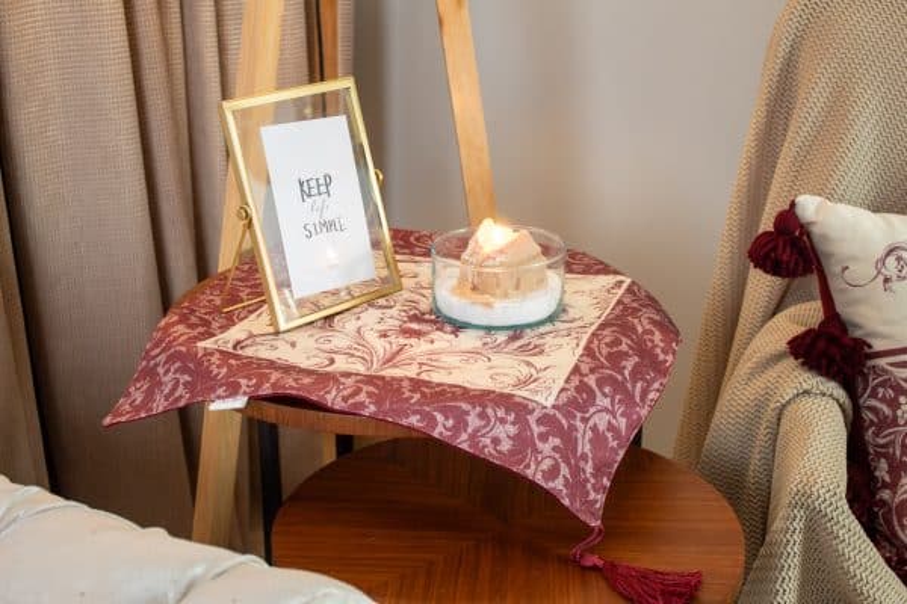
> Find out if the framed print seen at (312,201) is farther than 1 m from the camera
A. Yes
B. No
A
> Is distance camera to the decorative cushion seen at (856,334) smaller than 0.7 m?
A. No
B. Yes
A
> Depth estimate for the burgundy tassel seen at (830,351), please.
A. 1.57 m
B. 0.75 m
A
